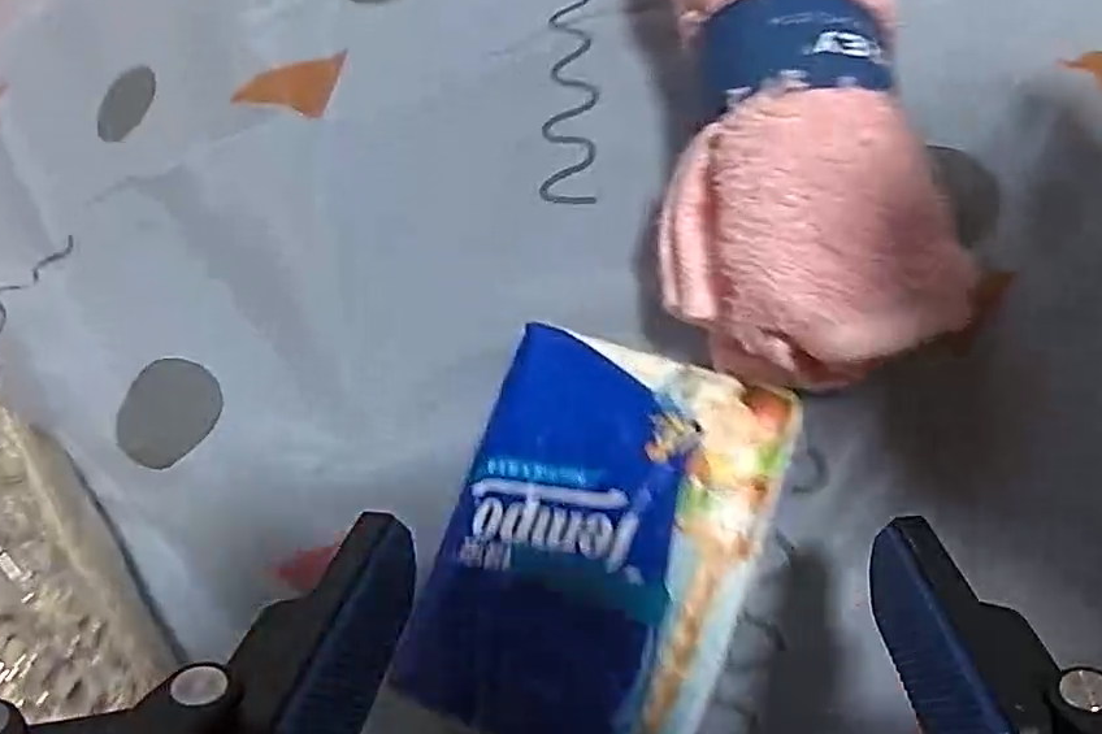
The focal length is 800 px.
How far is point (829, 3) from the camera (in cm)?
15.2
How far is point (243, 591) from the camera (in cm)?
15.4
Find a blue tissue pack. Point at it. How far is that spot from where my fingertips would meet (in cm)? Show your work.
Where the fingertips would meet: pixel (638, 519), depth ≈ 13.1 cm
Blue tissue pack: pixel (606, 531), depth ≈ 12.6 cm
Forward = object depth − fingertip depth = 12.6 − 13.1 = -0.5 cm
Right of the fingertips ≈ -0.5 cm
Down from the fingertips ≈ 0.1 cm
Distance = √(forward² + right² + down²) = √((-0.5)² + (-0.5)² + 0.1²) = 0.7 cm
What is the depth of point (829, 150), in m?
0.14
